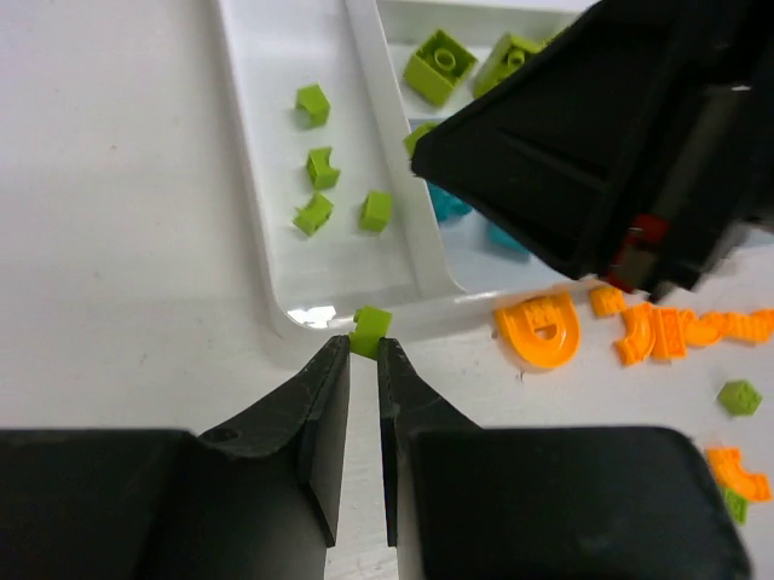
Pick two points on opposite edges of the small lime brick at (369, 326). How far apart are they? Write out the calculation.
Real size ≈ 1.5 cm
Edges: (359, 354), (376, 308)
Size in pixels = √((376 − 359)² + (354 − 308)²) = 49 px
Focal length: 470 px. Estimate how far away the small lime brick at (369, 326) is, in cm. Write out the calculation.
Distance = focal length × real size ÷ size in pixels = 470 × 1.5 ÷ 49 = 14.4 cm
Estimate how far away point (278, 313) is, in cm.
21.2
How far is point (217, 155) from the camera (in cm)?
25.1
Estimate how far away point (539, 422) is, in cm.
26.0
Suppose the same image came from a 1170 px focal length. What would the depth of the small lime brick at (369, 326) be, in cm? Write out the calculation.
Distance = focal length × real size ÷ size in pixels = 1170 × 1.5 ÷ 49 = 35.8 cm
